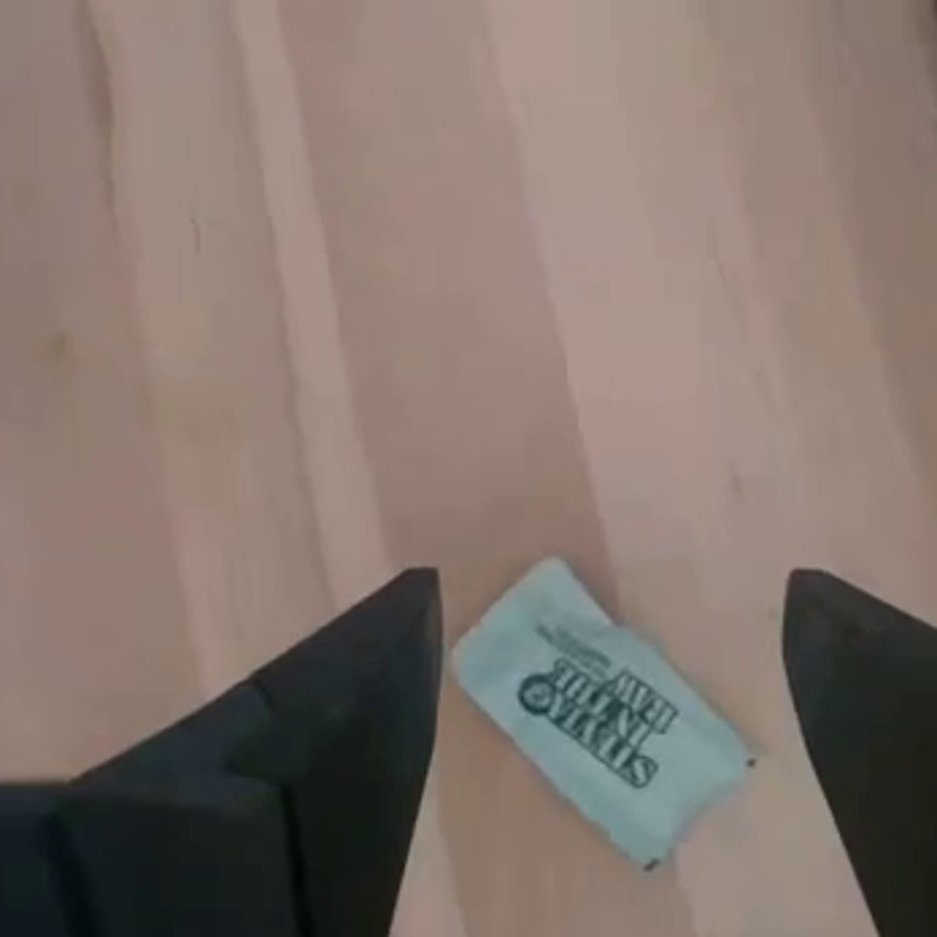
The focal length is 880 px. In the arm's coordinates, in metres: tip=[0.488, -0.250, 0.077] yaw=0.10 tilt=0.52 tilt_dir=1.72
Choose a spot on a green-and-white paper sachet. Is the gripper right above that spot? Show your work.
Green-and-white paper sachet: at (568, 679)
Where the gripper would land: (584, 633)
Error right in the image ≈ -0.003 m
Error up in the image ≈ -0.009 m
Image right, in the arm's axes = (cos(yaw), sin(yaw)) = (cos(0.10), sin(0.10)) = (0.995, 0.100)
Image up, in the arm's axes = (-sin(yaw), cos(yaw)) = (-0.100, 0.995)
Move = error right · image right + error up · image up = -0.003 · (0.995, 0.100) + (-0.009) · (-0.100, 0.995) = (-0.002, -0.009) m
New position = tip + move = (0.488, -0.250) + (-0.002, -0.009) = (0.486, -0.259) m
Length of the move = √((-0.002)² + (-0.009)²) = 0.009 m
Lined up (within 0.02 m)? 0.009 < 0.02, so yes
